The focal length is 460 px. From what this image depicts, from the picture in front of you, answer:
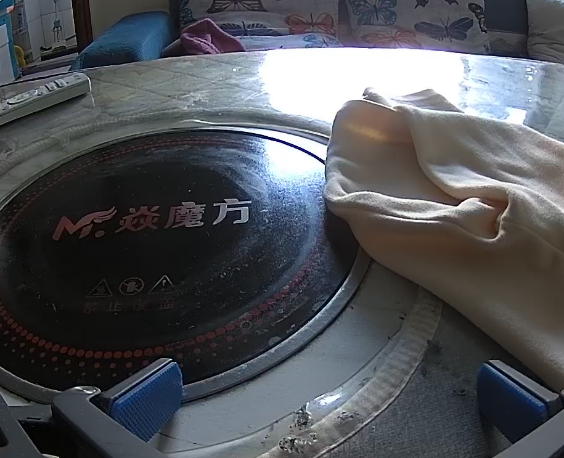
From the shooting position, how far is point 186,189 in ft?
0.890

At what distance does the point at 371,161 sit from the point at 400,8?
5.448 feet

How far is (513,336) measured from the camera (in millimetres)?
154

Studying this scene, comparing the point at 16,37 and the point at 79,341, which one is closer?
the point at 79,341

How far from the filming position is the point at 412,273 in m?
0.193

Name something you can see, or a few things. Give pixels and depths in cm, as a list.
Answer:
- black hob disc (129,252): 22.5 cm

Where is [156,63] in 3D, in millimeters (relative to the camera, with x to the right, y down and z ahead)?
(-151, -196, 509)

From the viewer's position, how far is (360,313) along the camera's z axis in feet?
0.614

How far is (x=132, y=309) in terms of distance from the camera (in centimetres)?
19.3

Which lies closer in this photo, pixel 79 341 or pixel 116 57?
pixel 79 341

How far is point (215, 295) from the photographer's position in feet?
0.651

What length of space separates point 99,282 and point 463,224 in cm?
16.8

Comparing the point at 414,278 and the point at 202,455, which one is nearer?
the point at 202,455

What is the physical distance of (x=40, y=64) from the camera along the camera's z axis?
3429 mm

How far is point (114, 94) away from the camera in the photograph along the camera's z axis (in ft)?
1.385

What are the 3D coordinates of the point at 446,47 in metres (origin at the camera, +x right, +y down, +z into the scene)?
(0.652, -0.752, 1.691)

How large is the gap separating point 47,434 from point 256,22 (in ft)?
5.638

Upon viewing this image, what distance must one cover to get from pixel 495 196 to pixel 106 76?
0.441 metres
